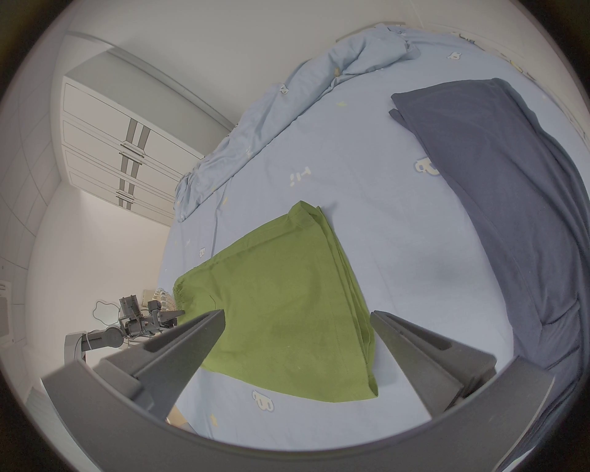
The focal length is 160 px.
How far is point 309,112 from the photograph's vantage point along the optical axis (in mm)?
380

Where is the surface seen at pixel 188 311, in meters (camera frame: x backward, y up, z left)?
(-0.385, -0.217, 0.309)

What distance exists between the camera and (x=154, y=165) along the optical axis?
3.339 ft

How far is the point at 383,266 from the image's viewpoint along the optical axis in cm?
16.3

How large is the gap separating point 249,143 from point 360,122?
367 millimetres

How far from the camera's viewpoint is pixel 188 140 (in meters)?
0.94

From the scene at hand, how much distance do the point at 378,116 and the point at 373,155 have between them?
10.5 cm

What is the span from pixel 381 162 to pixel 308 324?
0.800ft

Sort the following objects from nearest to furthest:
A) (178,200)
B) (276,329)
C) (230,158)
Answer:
1. (276,329)
2. (230,158)
3. (178,200)

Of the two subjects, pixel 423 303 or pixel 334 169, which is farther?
pixel 334 169

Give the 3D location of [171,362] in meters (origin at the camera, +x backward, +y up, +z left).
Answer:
(-0.041, -0.049, 0.048)

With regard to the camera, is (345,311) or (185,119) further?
(185,119)

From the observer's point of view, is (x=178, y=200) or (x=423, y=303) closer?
(x=423, y=303)

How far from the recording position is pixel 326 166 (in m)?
0.27

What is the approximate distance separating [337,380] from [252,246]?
23.0cm

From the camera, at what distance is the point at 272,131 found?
1.424ft

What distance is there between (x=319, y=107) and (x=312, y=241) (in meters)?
0.39

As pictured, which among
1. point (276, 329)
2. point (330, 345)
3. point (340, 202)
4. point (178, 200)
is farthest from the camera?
point (178, 200)

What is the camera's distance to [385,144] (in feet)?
0.68

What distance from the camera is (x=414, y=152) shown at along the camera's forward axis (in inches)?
6.87

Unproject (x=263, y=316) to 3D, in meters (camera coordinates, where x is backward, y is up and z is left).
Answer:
(-0.224, -0.120, 0.046)

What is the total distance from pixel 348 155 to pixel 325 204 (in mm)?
98

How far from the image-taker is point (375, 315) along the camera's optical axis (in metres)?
0.08
